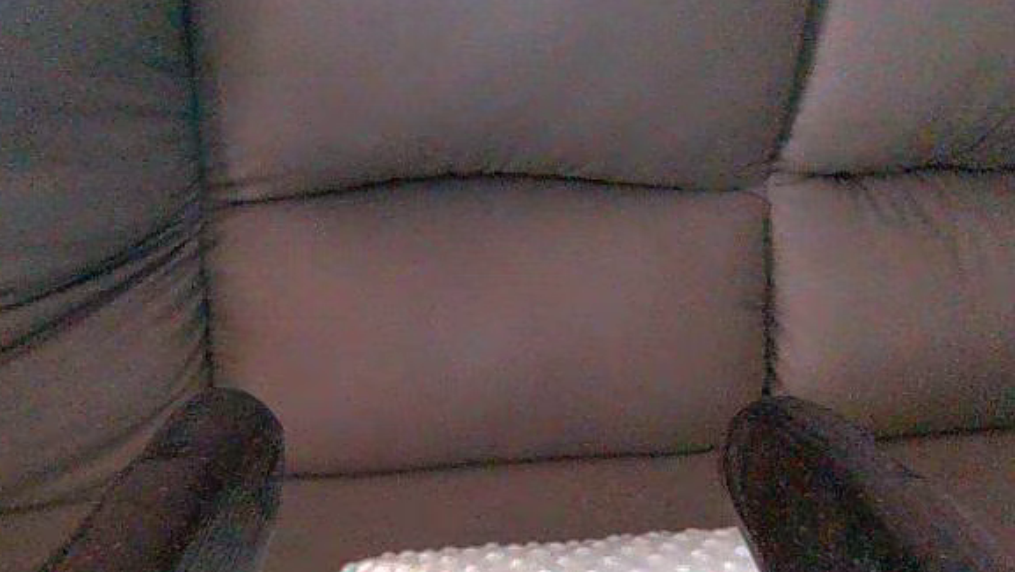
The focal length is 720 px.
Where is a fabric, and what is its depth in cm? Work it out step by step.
Pixel: (454, 321)
Edges: (213, 338), (761, 302)
Apparent size = √((761 - 213)² + (338 - 302)²) = 549 px
True size ≈ 50.9 cm
Depth = focal length · true size / apparent size = 720 · 50.9 / 549 = 66.8 cm
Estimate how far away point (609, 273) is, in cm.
63.6
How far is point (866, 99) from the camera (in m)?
0.645
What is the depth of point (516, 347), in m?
0.619
